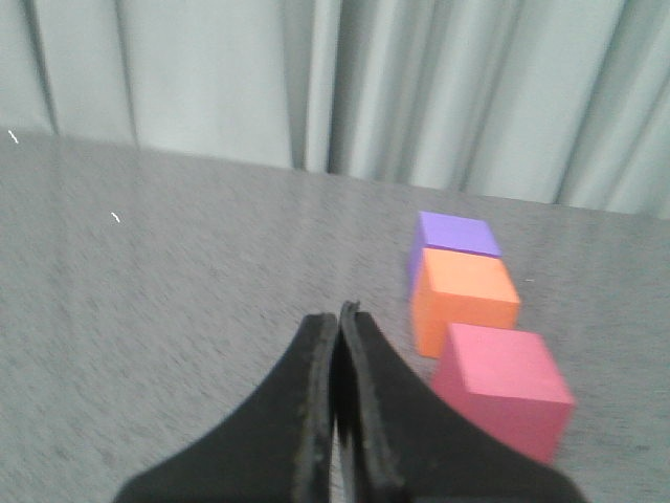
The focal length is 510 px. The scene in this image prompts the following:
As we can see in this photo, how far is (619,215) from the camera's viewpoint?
0.679m

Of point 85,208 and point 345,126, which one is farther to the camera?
point 345,126

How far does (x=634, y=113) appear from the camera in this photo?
2.055ft

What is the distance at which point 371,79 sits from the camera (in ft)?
2.059

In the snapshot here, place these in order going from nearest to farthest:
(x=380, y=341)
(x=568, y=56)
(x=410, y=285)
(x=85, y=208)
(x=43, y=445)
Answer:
1. (x=380, y=341)
2. (x=43, y=445)
3. (x=410, y=285)
4. (x=85, y=208)
5. (x=568, y=56)

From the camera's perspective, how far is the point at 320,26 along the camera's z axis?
58.7 centimetres

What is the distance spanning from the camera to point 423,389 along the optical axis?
0.275 ft

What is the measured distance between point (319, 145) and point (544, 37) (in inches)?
11.49

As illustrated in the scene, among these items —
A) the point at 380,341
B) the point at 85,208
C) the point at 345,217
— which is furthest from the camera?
the point at 345,217

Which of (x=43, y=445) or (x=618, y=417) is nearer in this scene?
(x=43, y=445)

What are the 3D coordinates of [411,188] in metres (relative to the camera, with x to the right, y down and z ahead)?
(0.098, -0.052, 0.661)

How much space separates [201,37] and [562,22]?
41.2 centimetres

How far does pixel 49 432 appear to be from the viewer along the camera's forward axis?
0.287 meters

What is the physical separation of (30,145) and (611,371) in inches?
25.11

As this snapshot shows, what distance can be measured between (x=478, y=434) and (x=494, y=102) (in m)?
0.653

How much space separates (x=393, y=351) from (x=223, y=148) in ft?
1.915

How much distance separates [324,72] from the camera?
61.0 cm

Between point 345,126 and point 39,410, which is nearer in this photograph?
point 39,410

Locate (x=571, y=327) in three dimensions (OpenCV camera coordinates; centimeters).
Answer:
(20.3, 8.5, 44.6)

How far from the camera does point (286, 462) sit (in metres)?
0.062

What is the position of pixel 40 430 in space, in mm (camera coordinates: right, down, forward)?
(-164, 112, 287)

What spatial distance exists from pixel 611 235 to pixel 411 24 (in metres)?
0.349

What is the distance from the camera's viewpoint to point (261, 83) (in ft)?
2.001
